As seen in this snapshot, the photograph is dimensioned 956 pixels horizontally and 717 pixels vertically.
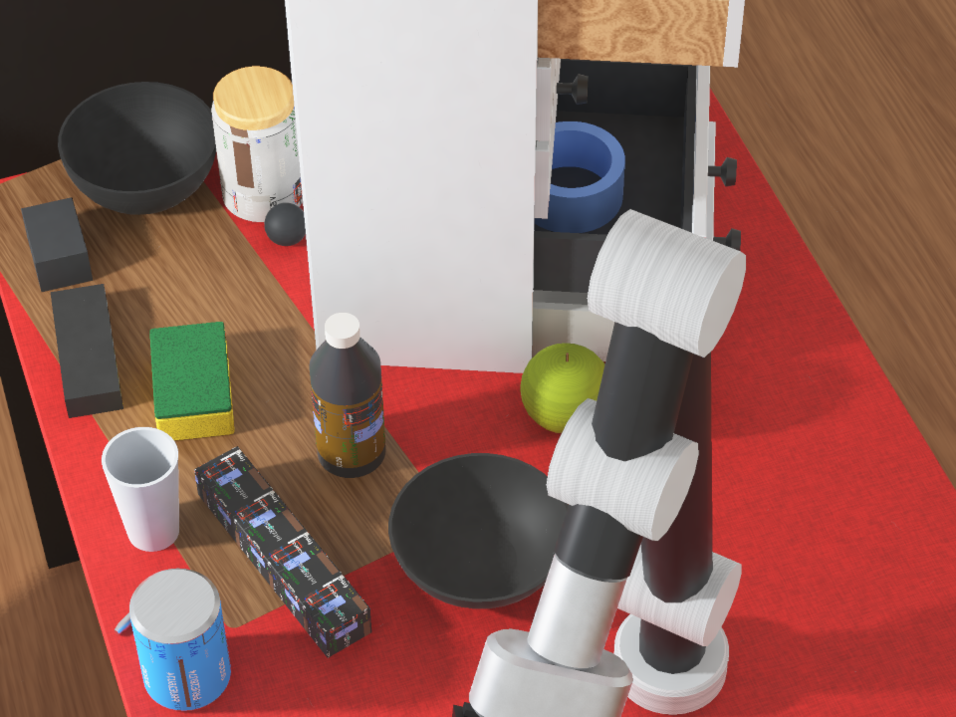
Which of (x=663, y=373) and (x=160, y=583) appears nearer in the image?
(x=663, y=373)

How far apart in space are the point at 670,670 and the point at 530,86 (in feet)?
1.63

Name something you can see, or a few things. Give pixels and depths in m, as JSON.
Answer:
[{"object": "can", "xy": [180, 638], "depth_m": 1.905}, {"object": "ball", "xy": [285, 224], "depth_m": 2.301}]

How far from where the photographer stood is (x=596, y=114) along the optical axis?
7.543ft

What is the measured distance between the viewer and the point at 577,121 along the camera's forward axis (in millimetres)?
2223

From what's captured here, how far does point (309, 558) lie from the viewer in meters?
2.04

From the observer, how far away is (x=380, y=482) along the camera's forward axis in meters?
2.14

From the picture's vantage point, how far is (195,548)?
2.10 m

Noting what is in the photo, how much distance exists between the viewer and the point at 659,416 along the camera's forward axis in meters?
1.56

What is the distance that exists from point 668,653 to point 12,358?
117.7cm

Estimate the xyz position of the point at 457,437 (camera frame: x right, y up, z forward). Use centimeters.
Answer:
(-1.9, -7.3, 217.5)

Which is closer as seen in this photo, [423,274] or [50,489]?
[423,274]

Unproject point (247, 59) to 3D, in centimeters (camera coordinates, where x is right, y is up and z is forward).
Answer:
(-25.6, 33.2, 262.3)

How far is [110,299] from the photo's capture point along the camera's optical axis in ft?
7.51

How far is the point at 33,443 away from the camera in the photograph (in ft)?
9.75

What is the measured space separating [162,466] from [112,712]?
1033 millimetres

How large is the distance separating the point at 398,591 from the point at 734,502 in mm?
315
